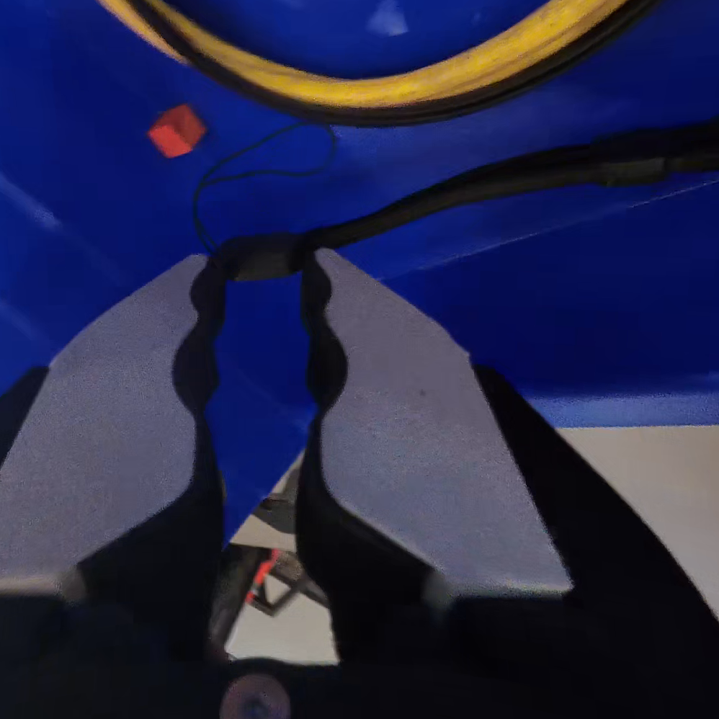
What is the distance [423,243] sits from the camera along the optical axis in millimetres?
177

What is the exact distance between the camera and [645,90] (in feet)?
0.398

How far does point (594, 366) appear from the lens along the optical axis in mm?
131

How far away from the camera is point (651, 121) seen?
0.127 m

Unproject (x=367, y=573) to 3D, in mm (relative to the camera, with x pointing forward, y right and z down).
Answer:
(71, 0, 24)

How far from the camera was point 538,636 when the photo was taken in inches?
2.56

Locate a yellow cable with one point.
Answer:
(429, 85)

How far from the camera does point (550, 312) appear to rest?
0.478 ft

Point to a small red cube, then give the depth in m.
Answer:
(176,131), 0.153 m

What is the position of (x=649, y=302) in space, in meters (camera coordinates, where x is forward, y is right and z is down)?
(0.130, 0.057, -0.013)

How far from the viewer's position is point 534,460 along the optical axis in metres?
0.084

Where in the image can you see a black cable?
(542, 163)

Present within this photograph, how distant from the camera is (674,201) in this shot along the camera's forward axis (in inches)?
5.45
